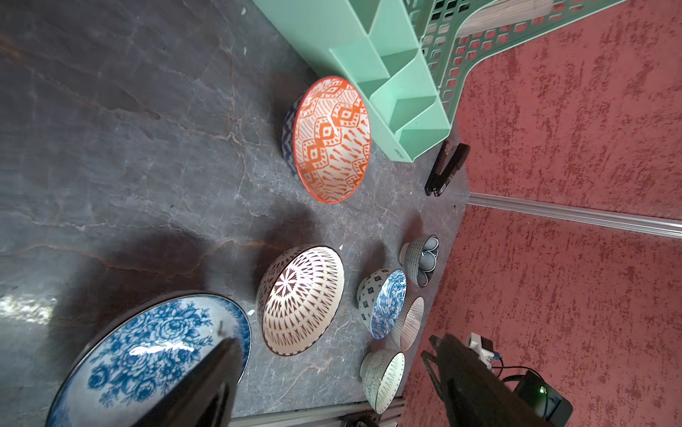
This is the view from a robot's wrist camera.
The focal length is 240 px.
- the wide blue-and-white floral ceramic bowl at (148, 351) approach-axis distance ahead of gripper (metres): 0.06
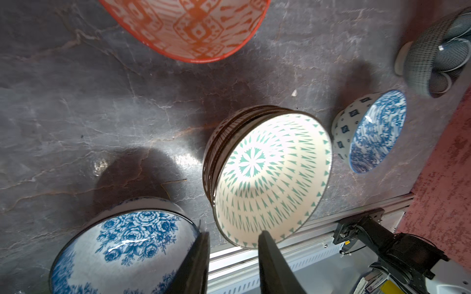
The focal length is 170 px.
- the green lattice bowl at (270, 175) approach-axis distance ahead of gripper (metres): 0.09
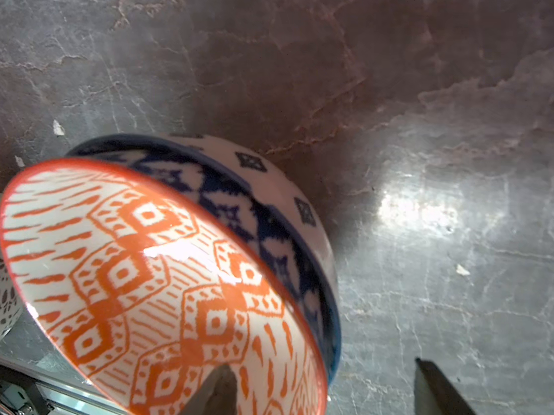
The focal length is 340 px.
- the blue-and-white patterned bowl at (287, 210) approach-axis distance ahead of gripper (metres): 0.02
